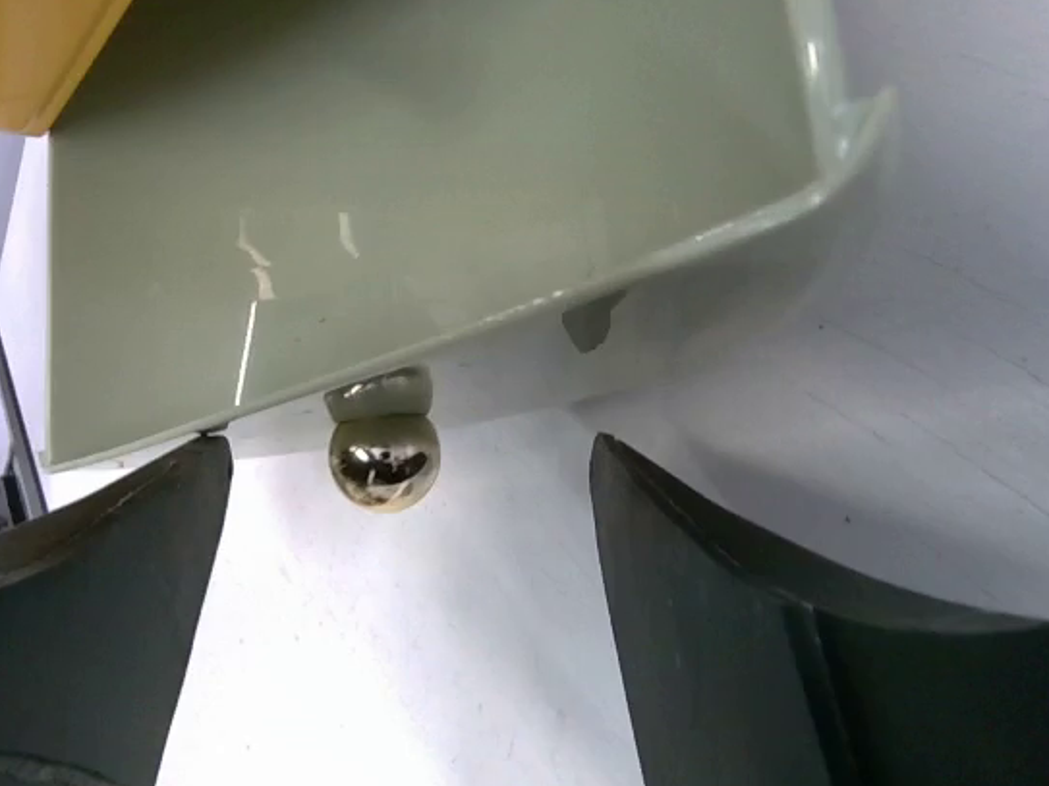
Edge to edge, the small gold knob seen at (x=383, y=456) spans 2 centimeters.
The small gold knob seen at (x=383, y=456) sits 15 centimeters from the camera.
